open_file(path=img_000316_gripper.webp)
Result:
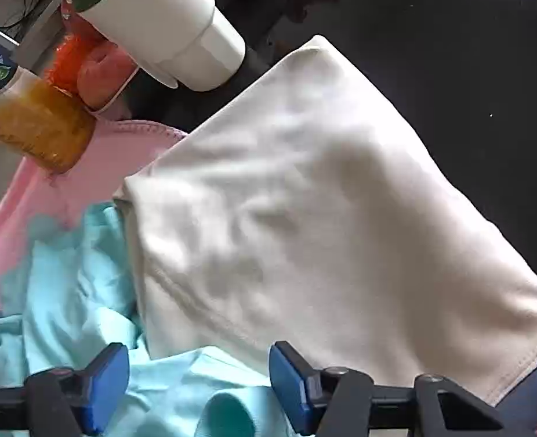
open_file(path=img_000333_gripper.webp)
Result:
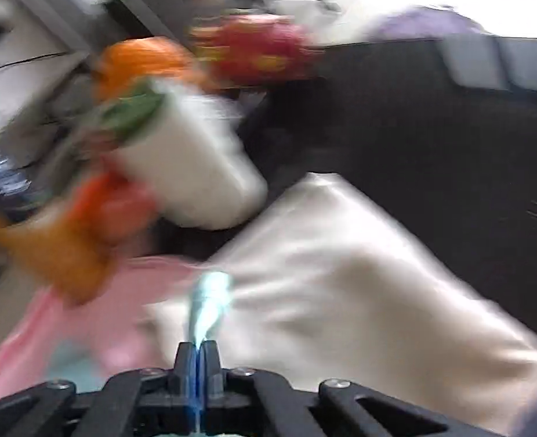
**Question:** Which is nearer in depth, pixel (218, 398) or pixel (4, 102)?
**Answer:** pixel (218, 398)

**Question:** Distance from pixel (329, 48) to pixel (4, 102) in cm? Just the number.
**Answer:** 208.0

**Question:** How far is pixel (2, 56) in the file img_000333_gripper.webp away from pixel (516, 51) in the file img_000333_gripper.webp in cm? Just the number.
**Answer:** 233.3

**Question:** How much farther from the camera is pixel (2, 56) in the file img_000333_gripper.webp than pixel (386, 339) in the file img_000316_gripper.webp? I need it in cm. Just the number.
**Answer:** 167.3

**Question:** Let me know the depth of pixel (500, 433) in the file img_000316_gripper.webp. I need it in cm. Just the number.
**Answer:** 6.3

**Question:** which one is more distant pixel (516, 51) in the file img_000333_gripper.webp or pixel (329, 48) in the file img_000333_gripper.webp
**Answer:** pixel (329, 48) in the file img_000333_gripper.webp

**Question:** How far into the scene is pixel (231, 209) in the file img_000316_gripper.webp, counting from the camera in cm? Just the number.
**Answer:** 25.9

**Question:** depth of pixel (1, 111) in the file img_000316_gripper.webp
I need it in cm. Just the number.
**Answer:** 37.8

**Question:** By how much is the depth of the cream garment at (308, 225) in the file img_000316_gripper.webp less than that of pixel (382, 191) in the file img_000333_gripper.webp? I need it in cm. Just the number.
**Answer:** 5.3

